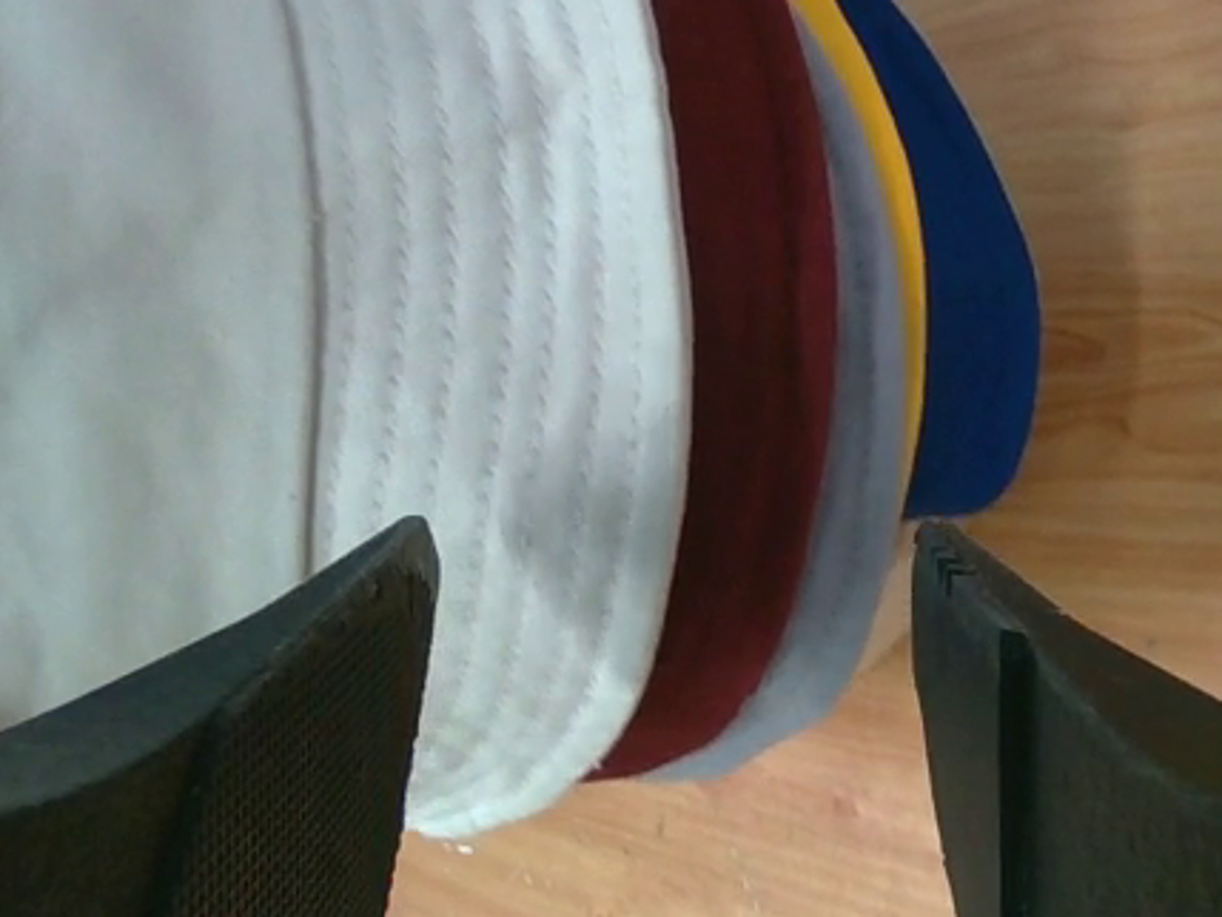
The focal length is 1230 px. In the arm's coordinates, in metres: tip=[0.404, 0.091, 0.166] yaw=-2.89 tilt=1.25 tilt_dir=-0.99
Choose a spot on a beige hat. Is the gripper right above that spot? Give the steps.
Beige hat: pixel (103, 226)
Spot straight below the gripper: (1213, 614)
Offset right in the image ≈ -0.056 m
Offset up in the image ≈ 0.043 m
Image right, in the arm's axes = (cos(yaw), sin(yaw)) = (cos(-2.89), sin(-2.89)) = (-0.969, -0.249)
Image up, in the arm's axes = (-sin(yaw), cos(yaw)) = (0.249, -0.969)
Move = offset right * image right + offset up * image up = -0.056 * (-0.969, -0.249) + 0.043 * (0.249, -0.969) = (0.065, -0.028) m
New position = tip + move = (0.404, 0.091) + (0.065, -0.028) = (0.469, 0.063) m
Distance to move = sqrt(0.065^2 + (-0.028)^2) = 0.071 m
Lined up (within 0.02 m)? 0.071 >= 0.02, so no
